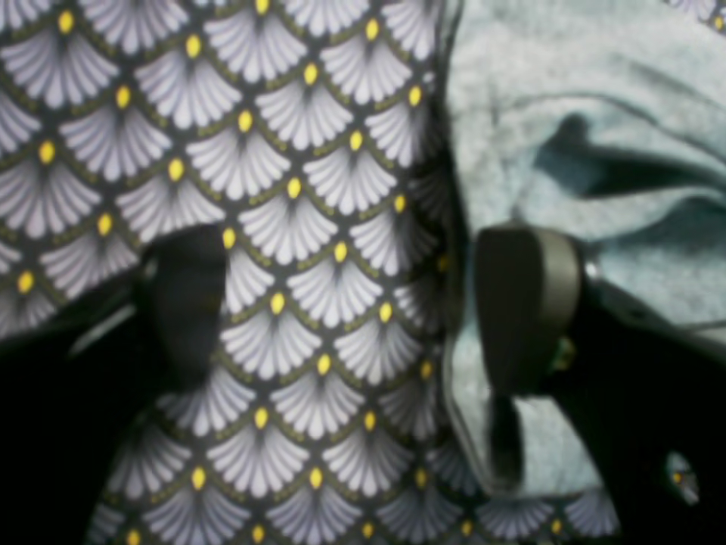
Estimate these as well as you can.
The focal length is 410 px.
Quick one: depth of the surface at <277, 65>? In millimeters, please.
Roughly 137 mm
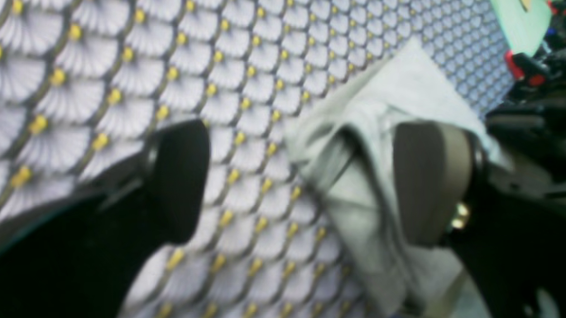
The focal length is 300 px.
Quick one: depth of the surface at <226, 27>? In millimeters, please.
Roughly 236 mm
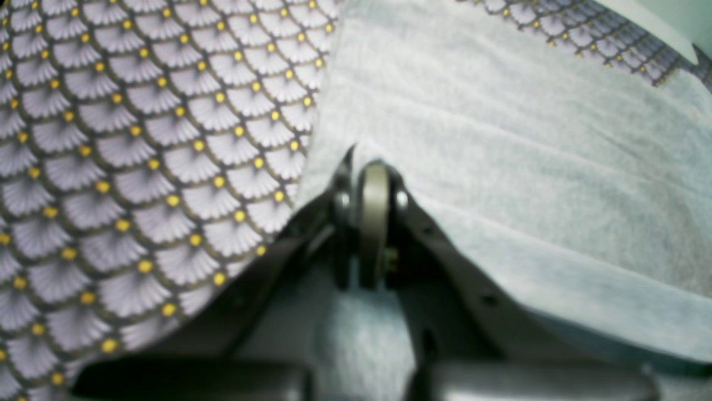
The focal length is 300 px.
Quick one: depth of the surface at <13, 60>? In millimeters, please.
Roughly 192 mm
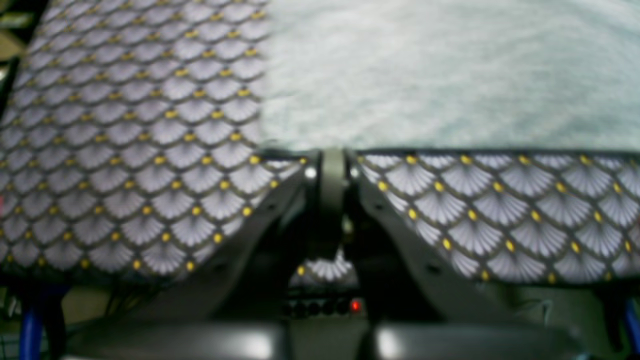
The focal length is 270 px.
Quick one: depth of the surface at <624, 93>? In millimeters, please.
Roughly 192 mm
